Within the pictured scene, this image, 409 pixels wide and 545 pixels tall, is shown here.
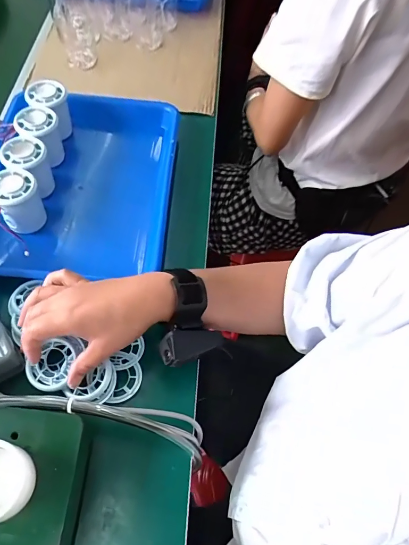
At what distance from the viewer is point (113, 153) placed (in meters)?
0.60

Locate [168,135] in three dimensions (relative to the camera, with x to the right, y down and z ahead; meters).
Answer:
(-0.065, -0.204, 0.608)

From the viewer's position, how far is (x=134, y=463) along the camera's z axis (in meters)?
0.30

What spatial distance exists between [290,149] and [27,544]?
699 millimetres

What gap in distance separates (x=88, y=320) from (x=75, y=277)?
0.220ft

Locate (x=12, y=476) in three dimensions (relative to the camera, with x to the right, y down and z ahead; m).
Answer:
(-0.155, 0.164, 0.240)

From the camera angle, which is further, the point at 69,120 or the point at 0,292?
the point at 69,120

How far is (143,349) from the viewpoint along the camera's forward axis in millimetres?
368

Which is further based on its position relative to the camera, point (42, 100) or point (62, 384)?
point (42, 100)

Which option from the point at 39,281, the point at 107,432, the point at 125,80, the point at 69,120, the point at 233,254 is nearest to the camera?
the point at 107,432

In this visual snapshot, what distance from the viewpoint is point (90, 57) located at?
2.207 feet

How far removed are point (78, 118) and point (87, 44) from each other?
0.651 ft

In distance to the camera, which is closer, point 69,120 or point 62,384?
point 62,384

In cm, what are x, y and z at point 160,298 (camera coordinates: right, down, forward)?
(-4.5, 2.8, 33.5)

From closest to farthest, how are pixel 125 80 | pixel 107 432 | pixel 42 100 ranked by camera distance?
pixel 107 432, pixel 42 100, pixel 125 80

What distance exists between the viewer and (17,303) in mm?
380

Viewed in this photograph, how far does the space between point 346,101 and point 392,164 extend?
0.21m

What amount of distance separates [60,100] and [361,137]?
46.5cm

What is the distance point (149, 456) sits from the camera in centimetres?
30.9

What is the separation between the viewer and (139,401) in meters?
0.35

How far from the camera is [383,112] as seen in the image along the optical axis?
62.9 cm

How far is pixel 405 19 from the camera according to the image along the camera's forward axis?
554 millimetres

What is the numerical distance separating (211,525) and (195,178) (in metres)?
0.55
